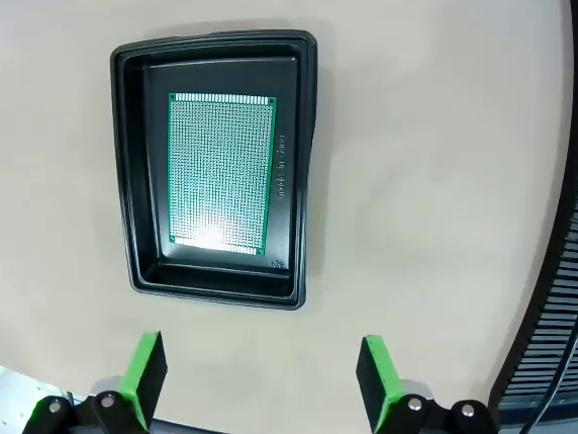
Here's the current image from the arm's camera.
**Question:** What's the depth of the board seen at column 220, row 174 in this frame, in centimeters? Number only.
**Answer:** 26.2

